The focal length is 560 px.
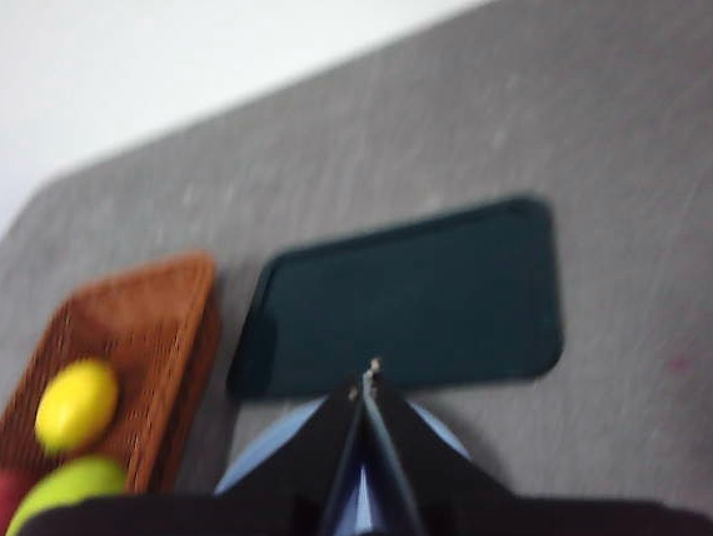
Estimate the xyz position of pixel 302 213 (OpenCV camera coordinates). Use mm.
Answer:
(-55, -55, 572)

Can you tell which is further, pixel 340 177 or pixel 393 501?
pixel 340 177

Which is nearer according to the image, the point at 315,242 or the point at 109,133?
the point at 315,242

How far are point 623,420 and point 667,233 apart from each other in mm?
133

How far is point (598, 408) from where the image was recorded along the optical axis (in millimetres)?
323

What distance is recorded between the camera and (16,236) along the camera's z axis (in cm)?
90.9

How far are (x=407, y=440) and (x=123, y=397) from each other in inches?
19.15

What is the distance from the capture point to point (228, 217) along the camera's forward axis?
2.091 feet

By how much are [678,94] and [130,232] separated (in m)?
0.617

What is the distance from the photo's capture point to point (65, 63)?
81.8cm

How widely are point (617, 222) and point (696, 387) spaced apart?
0.429 ft

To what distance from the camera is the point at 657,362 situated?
12.72 inches

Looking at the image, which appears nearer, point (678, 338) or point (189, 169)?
point (678, 338)

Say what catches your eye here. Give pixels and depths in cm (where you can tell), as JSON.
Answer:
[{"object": "tray", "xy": [410, 307], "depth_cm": 42.2}, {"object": "lemon", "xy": [76, 405], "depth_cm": 47.0}, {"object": "basket", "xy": [130, 323], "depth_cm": 56.8}, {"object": "plate", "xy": [248, 466]}]

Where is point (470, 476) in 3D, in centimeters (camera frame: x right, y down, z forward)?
(1.7, 3.1, 8.4)

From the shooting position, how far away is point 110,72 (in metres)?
0.820

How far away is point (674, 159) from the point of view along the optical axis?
1.320 feet

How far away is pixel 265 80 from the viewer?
80.2 cm
